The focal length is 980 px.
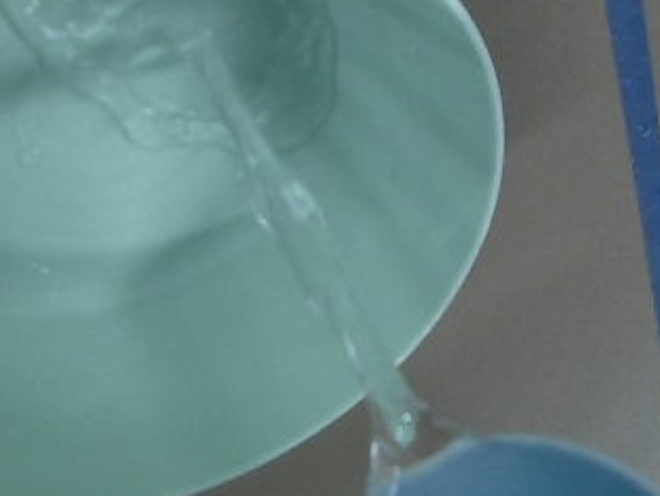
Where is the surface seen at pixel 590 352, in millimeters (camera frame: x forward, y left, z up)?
(307, -82, -33)

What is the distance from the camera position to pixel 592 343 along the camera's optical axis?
12.00 inches

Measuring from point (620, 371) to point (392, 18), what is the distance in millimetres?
198

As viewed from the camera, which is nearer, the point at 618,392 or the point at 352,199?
the point at 352,199

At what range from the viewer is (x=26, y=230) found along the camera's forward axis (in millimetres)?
190

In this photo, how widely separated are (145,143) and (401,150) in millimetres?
48

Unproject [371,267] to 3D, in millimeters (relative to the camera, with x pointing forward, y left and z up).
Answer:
(198, -8, -4)

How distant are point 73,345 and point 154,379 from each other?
0.057 feet

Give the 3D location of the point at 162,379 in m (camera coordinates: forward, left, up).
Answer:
(0.204, 0.033, -0.026)

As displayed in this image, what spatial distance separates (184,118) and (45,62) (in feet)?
0.091

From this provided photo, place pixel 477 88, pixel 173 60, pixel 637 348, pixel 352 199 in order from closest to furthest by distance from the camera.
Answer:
pixel 477 88 → pixel 173 60 → pixel 352 199 → pixel 637 348

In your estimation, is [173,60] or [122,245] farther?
[122,245]

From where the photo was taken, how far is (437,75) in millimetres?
164

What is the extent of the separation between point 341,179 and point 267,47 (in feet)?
0.104

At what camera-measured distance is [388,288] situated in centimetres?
19.6

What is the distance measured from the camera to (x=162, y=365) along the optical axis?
205 mm

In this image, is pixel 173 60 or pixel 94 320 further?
pixel 94 320

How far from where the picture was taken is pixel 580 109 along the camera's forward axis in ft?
0.770

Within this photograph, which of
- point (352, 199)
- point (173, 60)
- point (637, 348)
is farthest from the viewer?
point (637, 348)

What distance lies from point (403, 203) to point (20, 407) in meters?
0.080

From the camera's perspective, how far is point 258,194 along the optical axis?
204mm

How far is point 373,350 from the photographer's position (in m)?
0.197

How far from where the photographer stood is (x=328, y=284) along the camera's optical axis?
0.669ft
